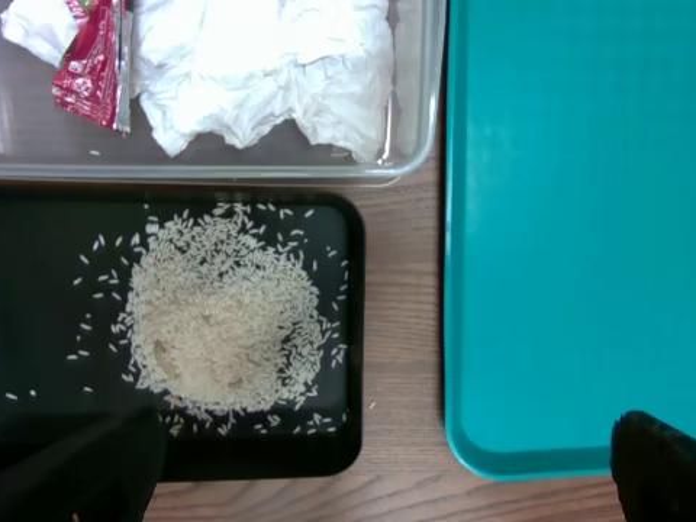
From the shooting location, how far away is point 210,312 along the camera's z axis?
0.332 meters

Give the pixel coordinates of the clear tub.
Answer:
(418,145)

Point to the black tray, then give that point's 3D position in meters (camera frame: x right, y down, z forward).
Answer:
(12,248), at (-0.219, -0.008, 0.327)

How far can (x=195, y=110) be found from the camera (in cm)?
28.8

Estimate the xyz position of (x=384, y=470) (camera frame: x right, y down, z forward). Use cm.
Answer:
(2.9, 16.0, 35.6)

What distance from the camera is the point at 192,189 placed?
0.320 metres

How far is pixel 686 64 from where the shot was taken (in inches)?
12.34

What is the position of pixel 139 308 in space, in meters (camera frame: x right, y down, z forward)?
(-0.140, 0.032, 0.332)

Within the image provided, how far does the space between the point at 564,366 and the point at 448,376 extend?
91mm

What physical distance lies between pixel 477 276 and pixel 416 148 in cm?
10.0

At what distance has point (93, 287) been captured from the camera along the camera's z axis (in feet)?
1.083

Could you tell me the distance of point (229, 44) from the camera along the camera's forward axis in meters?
0.278

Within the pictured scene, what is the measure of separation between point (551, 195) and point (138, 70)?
10.95 inches

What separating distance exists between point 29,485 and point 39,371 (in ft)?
1.065

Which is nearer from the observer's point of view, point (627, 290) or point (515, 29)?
point (515, 29)

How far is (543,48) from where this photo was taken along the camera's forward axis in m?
0.312

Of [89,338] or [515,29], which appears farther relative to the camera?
[89,338]

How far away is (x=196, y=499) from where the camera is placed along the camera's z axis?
1.172ft

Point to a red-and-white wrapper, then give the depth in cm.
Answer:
(86, 73), 26.5 cm
